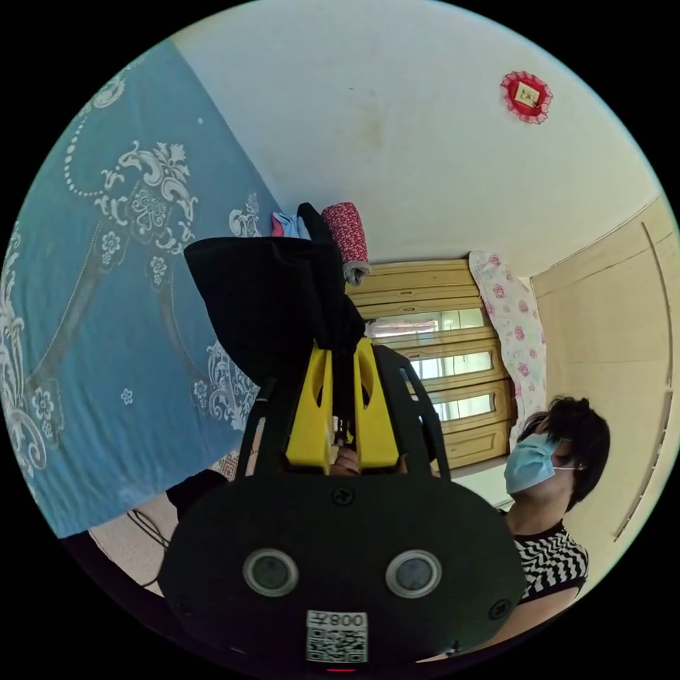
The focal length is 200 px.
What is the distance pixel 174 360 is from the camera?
30.7 cm

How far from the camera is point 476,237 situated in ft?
3.92

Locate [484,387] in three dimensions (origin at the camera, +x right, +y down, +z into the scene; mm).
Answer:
(1246, 362, 1470)

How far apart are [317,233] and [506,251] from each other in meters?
1.76

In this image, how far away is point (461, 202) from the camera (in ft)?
2.80

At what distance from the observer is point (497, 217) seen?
3.018ft

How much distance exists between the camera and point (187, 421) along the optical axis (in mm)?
312

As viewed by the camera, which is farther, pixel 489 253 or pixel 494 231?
pixel 489 253

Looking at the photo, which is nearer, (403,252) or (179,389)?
(179,389)

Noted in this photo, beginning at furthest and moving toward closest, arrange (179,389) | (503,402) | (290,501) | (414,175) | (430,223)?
(503,402) > (430,223) > (414,175) > (179,389) > (290,501)

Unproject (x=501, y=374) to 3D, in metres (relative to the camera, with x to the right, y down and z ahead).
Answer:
(1.420, 0.250, 1.448)

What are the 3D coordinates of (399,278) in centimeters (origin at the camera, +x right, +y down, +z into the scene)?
(46.1, -55.6, 153.0)

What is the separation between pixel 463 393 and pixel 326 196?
174.0 centimetres

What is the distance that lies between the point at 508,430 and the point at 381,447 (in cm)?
214.9

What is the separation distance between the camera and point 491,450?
1.40 metres

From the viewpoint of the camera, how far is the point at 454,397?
4.978 ft

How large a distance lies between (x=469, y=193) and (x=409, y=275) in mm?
813

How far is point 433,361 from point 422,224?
3.471ft

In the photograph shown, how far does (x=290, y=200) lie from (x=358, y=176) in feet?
1.14

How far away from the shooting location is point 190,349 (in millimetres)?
354

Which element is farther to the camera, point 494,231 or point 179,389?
point 494,231

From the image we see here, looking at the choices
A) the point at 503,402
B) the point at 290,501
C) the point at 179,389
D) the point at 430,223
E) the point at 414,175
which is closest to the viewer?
the point at 290,501

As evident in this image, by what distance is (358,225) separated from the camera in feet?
2.62
